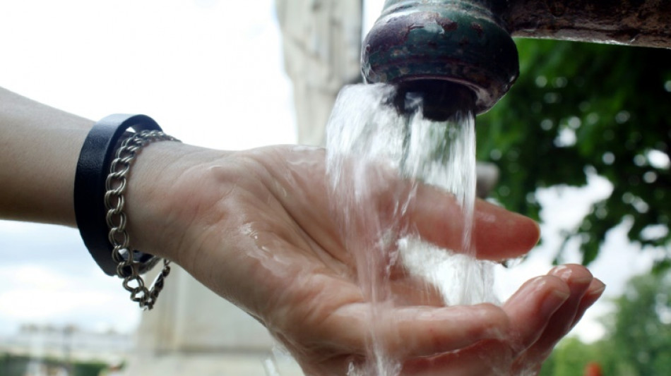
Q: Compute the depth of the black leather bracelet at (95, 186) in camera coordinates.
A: About 38.8 cm
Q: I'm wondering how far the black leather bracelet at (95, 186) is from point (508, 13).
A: About 17.6 cm
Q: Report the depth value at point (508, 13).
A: About 32.0 cm
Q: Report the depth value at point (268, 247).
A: About 36.6 cm
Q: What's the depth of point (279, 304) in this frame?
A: About 35.5 cm
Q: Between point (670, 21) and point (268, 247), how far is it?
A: About 16.1 cm
